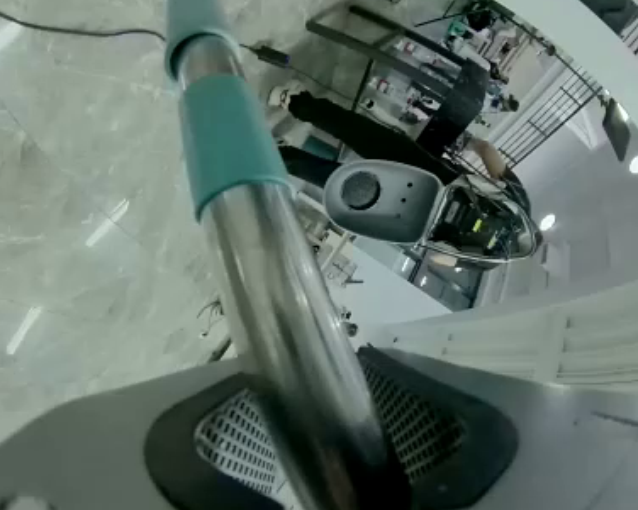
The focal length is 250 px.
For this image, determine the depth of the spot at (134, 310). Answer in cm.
119 centimeters from the camera.
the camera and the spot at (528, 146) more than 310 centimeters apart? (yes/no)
Yes
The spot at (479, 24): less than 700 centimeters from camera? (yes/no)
Yes
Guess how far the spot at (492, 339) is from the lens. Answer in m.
The depth is 2.64 meters.
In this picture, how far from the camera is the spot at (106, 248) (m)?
Somewhere near 0.77 meters.
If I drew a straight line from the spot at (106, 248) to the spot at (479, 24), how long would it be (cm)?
Around 640 centimeters.
